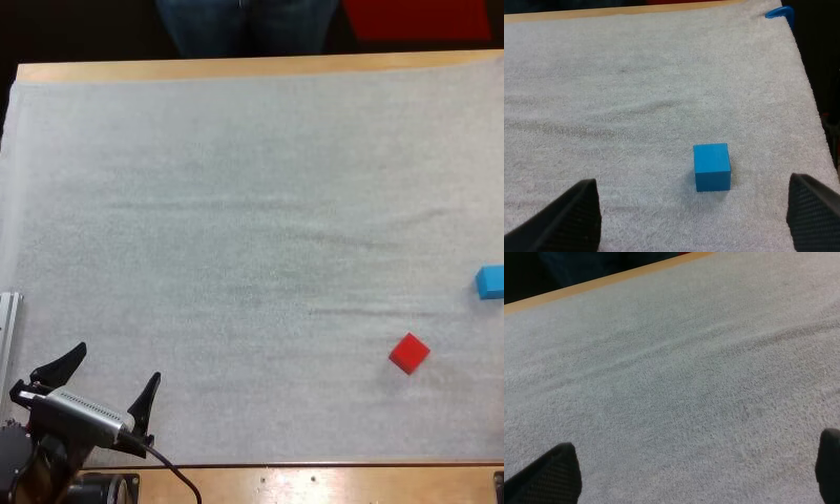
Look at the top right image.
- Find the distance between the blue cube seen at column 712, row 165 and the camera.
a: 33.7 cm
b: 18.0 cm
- a
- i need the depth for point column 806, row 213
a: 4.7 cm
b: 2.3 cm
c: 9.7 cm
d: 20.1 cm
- c
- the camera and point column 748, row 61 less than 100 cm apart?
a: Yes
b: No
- a
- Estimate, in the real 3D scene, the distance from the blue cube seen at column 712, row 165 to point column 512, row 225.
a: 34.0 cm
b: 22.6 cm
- b
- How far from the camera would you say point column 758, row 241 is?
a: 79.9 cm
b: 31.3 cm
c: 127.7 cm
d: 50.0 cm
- b
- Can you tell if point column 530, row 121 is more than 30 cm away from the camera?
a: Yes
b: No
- a
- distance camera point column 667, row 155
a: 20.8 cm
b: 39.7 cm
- b
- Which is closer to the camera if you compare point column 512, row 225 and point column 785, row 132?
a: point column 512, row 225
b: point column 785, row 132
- a
